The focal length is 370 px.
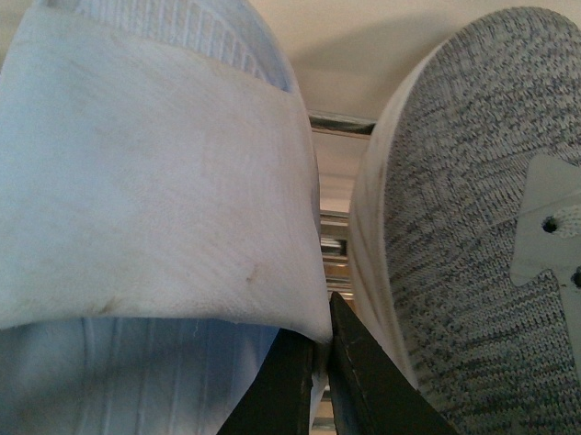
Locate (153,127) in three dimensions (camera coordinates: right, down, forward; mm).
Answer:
(-27, -18, 72)

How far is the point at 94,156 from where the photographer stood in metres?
0.067

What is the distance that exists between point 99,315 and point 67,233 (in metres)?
0.015

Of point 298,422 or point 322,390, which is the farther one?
point 322,390

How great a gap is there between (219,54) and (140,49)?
0.018 meters

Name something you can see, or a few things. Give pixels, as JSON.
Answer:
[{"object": "grey knit sneaker", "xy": [464, 210]}]

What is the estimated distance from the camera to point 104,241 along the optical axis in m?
0.062

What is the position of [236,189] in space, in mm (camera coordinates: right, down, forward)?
(-11, -6, 73)

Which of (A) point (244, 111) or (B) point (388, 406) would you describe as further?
(A) point (244, 111)

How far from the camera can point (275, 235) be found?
7.5cm

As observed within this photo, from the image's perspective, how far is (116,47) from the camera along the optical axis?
0.078 metres

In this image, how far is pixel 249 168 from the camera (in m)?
0.077

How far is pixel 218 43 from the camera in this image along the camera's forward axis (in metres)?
0.089

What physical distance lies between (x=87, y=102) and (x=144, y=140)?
0.046ft

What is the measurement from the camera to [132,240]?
0.205 feet

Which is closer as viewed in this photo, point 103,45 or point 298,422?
point 298,422

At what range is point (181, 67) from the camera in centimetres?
8.0
